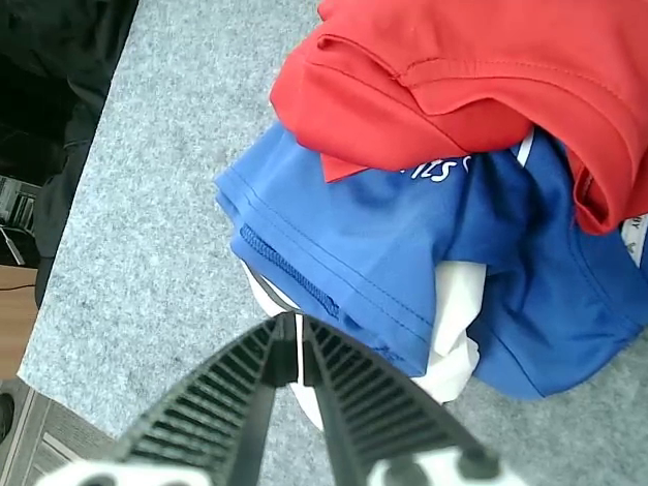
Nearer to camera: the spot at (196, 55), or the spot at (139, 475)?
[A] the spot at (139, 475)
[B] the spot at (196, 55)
A

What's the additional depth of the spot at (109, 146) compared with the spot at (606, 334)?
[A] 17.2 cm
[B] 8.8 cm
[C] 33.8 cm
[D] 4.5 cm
A

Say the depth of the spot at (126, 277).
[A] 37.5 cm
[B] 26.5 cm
A

